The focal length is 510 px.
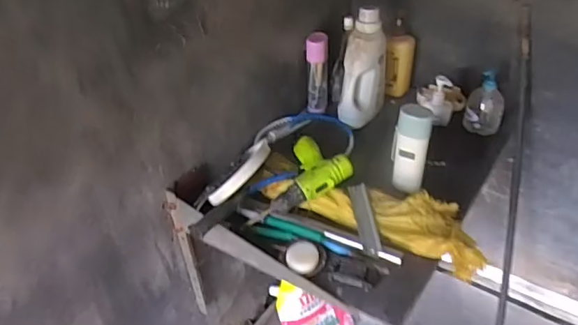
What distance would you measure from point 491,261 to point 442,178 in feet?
1.198

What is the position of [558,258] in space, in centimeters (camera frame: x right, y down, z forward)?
(75.3, 26.8, 143.5)

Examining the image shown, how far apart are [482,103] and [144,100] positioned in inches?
30.51

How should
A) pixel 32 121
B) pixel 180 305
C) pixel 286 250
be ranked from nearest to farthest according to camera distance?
pixel 32 121 → pixel 286 250 → pixel 180 305

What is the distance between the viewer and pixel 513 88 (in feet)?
4.013

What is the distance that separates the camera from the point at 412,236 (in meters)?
0.935

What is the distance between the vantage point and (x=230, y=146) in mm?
1115

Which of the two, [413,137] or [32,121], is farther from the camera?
[413,137]

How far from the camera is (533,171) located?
1346 millimetres

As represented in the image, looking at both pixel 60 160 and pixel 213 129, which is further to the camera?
pixel 213 129

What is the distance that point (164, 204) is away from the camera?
39.63 inches

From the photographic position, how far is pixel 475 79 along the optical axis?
1.280 metres

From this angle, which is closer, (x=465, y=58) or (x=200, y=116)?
(x=200, y=116)

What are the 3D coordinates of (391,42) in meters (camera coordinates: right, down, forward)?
(0.258, -0.304, 1.300)

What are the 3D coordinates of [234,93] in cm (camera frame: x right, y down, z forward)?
(-11.5, -14.4, 107.9)

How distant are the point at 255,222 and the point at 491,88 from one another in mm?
630

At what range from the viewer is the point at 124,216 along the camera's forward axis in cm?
93.8

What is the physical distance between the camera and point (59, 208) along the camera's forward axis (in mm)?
815

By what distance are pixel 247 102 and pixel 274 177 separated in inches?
7.07

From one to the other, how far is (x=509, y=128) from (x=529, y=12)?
0.876 feet

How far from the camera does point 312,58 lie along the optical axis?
123.5 centimetres

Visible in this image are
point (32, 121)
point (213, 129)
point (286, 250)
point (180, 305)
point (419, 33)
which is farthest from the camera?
point (419, 33)

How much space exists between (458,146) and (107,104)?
82.8 centimetres
